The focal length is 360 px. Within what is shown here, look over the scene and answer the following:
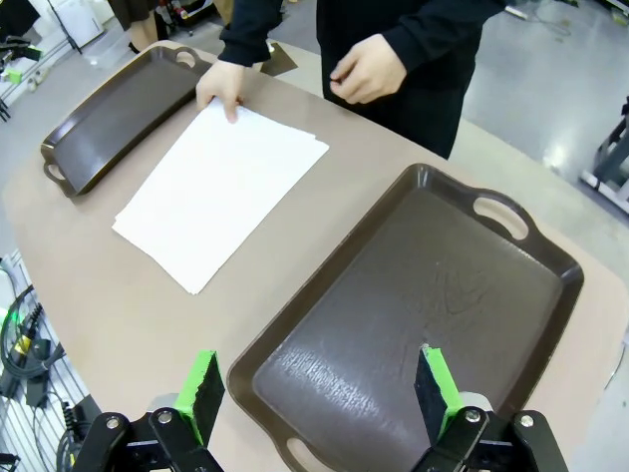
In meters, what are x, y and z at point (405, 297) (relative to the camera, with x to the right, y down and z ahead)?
(0.107, 0.073, 0.413)

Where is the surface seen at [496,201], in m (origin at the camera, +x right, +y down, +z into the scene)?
(0.240, -0.048, 0.431)

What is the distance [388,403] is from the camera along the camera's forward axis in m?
0.356

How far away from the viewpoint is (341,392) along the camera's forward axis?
0.369 m

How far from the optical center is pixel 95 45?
2.705 m

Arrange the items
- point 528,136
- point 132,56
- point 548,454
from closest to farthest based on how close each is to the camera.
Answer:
1. point 548,454
2. point 528,136
3. point 132,56

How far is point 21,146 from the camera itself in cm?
225.0

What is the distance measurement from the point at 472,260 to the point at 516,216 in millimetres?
94

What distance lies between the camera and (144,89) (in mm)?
708

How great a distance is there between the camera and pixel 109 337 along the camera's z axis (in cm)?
43.9

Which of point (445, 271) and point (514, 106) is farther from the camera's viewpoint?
point (514, 106)

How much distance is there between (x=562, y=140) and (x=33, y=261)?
7.192 ft

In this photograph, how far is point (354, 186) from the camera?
1.656ft

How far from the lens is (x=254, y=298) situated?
44.3 centimetres

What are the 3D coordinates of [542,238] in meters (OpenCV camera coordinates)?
(0.296, 0.001, 0.402)

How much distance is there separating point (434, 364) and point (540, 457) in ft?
0.177

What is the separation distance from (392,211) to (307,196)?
0.121 meters

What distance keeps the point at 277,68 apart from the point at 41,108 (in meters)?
2.331

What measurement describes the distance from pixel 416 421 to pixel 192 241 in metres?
0.374

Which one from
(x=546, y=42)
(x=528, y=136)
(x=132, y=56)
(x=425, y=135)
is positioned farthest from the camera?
(x=132, y=56)

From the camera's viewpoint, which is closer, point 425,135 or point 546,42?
point 425,135

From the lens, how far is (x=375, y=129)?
0.554m

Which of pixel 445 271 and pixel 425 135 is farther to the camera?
pixel 425 135
